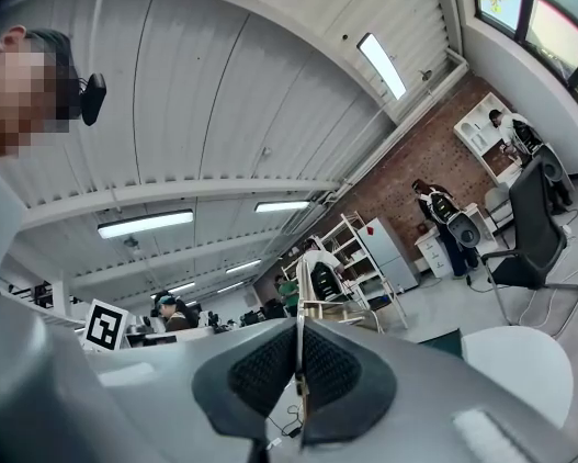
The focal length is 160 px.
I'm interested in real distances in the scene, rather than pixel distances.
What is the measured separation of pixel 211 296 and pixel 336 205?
4.887 metres

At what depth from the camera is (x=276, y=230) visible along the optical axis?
4.480 metres

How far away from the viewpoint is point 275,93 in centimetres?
143.2

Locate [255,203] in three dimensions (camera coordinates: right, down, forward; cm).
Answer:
(-64.0, -52.5, 305.7)

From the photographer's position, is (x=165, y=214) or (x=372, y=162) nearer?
(x=165, y=214)

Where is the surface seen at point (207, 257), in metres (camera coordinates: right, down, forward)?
(-2.058, 0.643, 3.949)

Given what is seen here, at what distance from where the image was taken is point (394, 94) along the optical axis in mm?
1541

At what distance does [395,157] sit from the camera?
9.027ft

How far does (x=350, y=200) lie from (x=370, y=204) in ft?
1.641

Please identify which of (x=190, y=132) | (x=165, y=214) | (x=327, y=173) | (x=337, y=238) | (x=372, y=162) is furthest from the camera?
(x=337, y=238)

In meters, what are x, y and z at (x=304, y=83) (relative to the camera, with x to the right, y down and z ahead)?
(0.140, -1.591, 1.432)

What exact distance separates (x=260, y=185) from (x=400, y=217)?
2753 millimetres

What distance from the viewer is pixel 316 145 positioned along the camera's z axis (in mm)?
2419

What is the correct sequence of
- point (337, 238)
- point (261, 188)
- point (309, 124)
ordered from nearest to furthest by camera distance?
point (309, 124)
point (261, 188)
point (337, 238)

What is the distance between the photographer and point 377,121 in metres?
2.396

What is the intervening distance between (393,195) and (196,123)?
134.92 inches

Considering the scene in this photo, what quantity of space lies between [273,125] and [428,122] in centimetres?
282.5

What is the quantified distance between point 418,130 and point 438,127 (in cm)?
37.4

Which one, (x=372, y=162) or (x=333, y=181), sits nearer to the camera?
(x=372, y=162)

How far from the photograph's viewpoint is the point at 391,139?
2.428m

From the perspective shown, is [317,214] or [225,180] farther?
[317,214]

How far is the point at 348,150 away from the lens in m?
2.868

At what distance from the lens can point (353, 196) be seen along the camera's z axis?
3.618 meters
